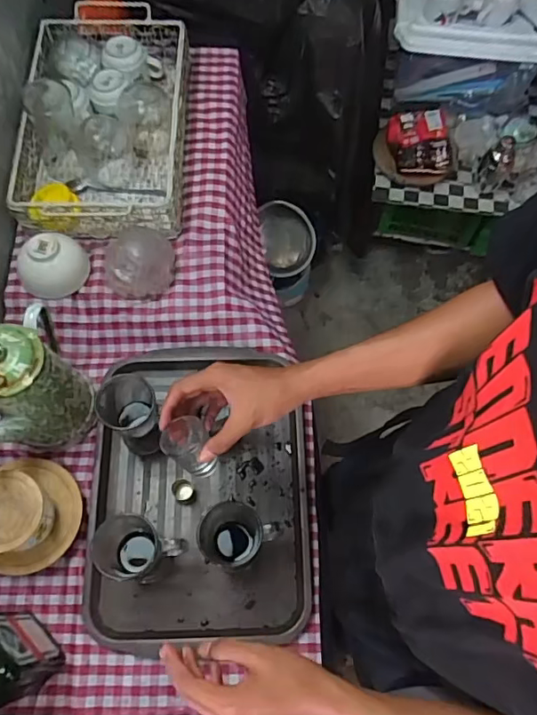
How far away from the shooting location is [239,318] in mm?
863

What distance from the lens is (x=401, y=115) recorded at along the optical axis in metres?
1.434

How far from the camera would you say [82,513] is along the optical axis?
28.85 inches

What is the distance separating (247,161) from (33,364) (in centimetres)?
63.2

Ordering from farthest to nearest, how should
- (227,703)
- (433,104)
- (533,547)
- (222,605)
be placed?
(433,104) > (222,605) > (227,703) > (533,547)

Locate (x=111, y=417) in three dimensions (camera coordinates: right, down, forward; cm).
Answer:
(-20.0, 7.7, 67.8)

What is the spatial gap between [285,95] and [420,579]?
1.153 meters

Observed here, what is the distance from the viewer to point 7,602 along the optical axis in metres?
0.706

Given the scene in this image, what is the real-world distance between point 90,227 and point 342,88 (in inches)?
26.57

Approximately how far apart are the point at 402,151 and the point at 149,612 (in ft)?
4.108

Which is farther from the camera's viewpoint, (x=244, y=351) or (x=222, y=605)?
(x=244, y=351)

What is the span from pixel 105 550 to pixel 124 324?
0.376 m

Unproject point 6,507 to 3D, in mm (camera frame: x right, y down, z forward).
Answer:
(-325, 187, 650)

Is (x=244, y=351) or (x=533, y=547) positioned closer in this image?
(x=533, y=547)

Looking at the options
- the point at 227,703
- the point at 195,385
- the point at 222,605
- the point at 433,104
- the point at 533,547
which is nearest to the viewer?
the point at 533,547

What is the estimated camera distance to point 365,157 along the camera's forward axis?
58.85 inches

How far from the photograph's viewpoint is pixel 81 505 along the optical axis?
2.405ft

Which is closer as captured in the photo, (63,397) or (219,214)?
(63,397)

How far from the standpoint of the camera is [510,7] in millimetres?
1380

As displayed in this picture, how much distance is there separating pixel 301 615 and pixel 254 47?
1.088m

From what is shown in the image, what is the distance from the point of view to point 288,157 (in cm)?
137.0

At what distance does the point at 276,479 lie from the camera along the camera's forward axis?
770 millimetres

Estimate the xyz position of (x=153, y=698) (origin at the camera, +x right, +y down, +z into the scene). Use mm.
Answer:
(-148, 440, 657)
